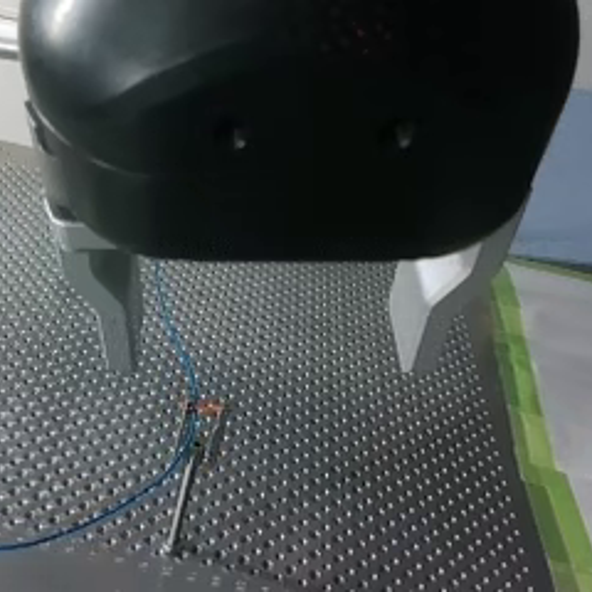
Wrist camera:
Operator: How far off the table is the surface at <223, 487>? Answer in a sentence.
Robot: Measured up from the table, the surface at <223, 487> is at 0.0 cm.
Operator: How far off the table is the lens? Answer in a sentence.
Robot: The camera is 52.3 cm above the table.
